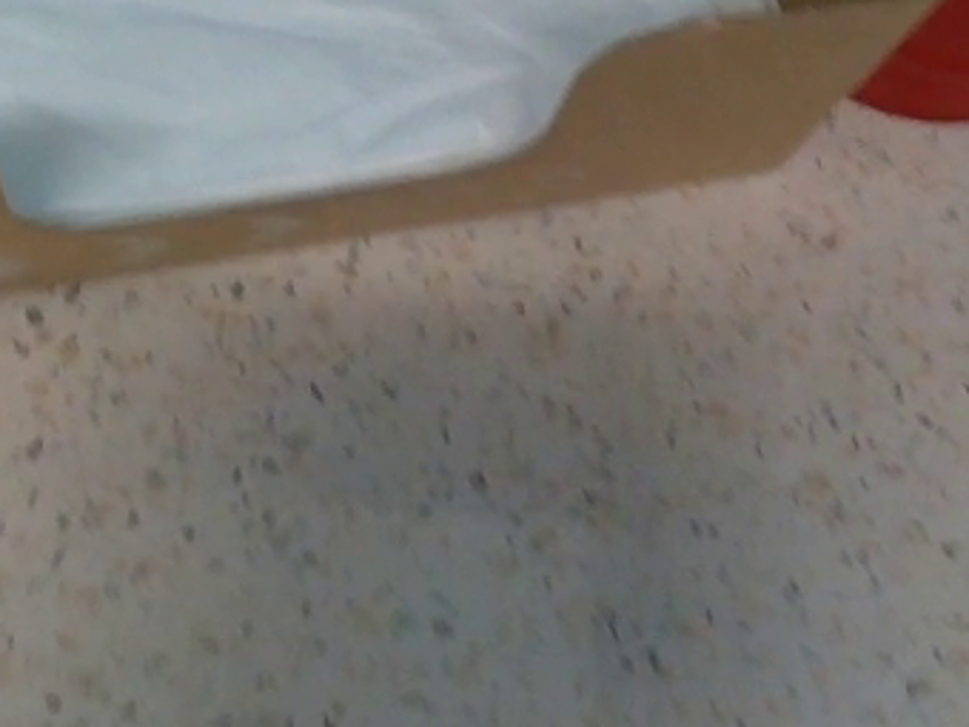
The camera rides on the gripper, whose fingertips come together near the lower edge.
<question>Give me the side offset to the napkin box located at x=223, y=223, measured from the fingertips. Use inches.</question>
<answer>1.5 in to the left</answer>
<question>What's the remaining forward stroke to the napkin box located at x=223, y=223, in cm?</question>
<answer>Approximately 9.6 cm</answer>
